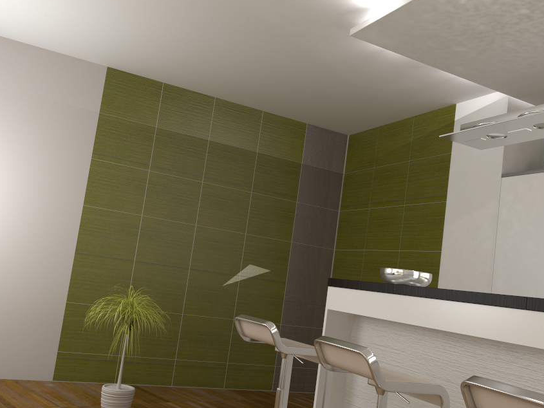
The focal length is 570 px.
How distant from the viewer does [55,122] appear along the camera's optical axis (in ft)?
15.9

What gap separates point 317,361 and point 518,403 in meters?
1.69

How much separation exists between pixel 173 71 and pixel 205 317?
7.45 feet

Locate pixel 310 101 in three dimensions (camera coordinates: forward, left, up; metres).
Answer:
(5.29, -0.36, 0.94)

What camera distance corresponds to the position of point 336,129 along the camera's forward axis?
6.06 metres

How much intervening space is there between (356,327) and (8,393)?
2578 millimetres

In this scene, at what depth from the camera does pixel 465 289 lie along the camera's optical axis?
4.38 metres

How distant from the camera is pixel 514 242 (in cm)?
407

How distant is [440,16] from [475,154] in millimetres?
1589

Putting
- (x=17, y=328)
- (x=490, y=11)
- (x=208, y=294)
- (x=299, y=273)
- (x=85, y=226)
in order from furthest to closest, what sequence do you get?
(x=299, y=273) → (x=208, y=294) → (x=85, y=226) → (x=17, y=328) → (x=490, y=11)

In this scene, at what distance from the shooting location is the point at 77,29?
14.3ft

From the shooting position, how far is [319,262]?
597 cm

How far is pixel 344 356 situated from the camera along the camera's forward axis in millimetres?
2321

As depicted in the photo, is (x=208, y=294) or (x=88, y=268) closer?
(x=88, y=268)

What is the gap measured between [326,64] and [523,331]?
2684mm

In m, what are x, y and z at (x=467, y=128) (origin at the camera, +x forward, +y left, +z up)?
(3.20, -1.09, 0.42)

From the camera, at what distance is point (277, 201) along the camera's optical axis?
19.0 ft

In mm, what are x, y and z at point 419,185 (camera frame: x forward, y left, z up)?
(5071, -1303, 167)

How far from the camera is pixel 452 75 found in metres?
4.29

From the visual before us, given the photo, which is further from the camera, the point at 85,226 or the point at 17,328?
the point at 85,226

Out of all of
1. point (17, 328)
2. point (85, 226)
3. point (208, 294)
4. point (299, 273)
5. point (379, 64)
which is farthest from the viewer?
point (299, 273)

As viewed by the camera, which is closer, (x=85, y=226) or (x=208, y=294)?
(x=85, y=226)

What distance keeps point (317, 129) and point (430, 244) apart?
189 cm
